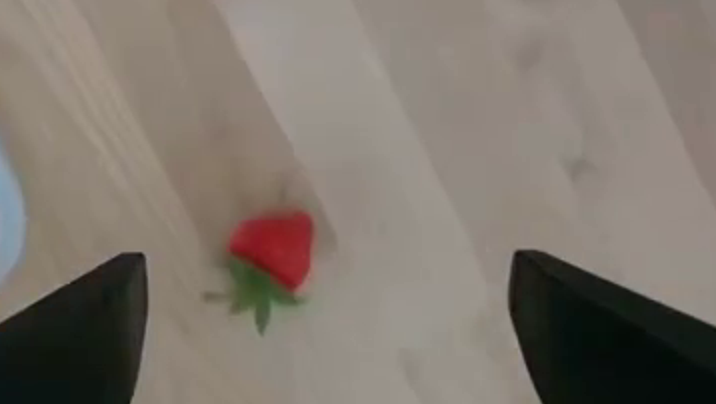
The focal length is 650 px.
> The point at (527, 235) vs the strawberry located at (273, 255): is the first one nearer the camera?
No
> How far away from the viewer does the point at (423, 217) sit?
Around 263 millimetres
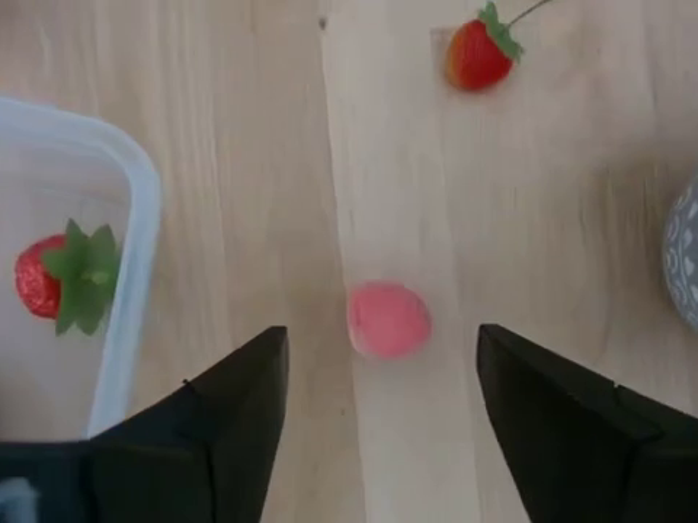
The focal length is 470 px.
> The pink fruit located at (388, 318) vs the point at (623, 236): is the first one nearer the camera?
Yes
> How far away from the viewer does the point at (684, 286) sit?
Around 175 millimetres
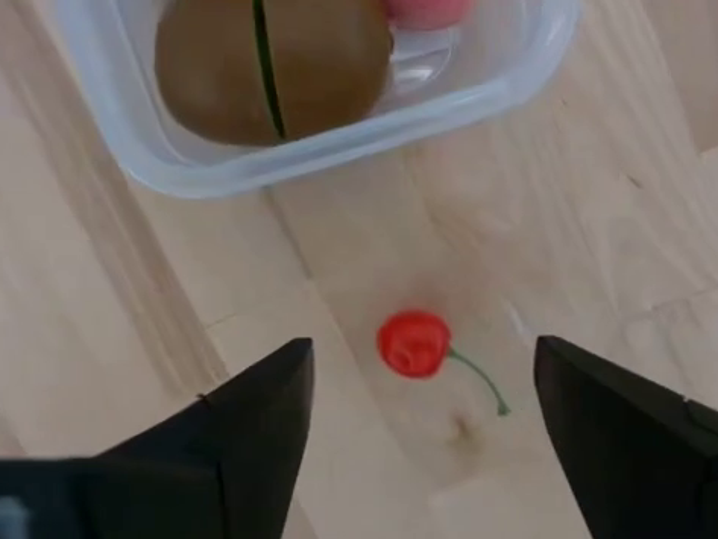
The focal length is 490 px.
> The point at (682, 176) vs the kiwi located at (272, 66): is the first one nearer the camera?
No
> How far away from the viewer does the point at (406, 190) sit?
Around 175 millimetres
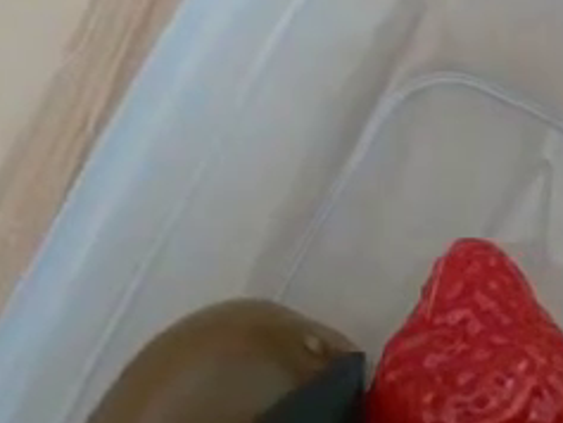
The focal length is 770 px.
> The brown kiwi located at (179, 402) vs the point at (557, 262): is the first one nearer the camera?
Yes
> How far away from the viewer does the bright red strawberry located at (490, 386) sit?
Around 87 millimetres
